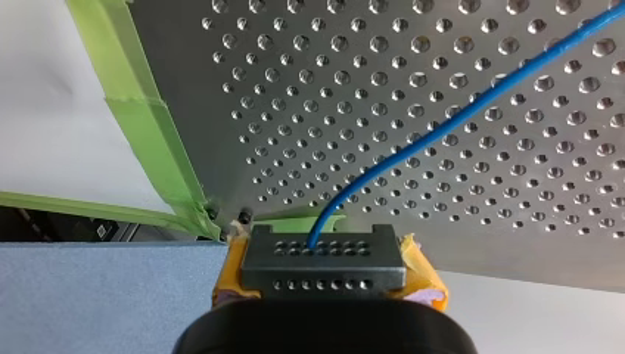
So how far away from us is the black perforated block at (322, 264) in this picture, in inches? 4.1 inches or so.
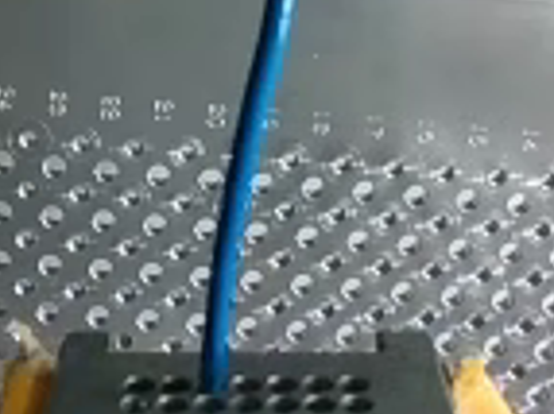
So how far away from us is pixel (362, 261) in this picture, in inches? 18.1 inches or so.
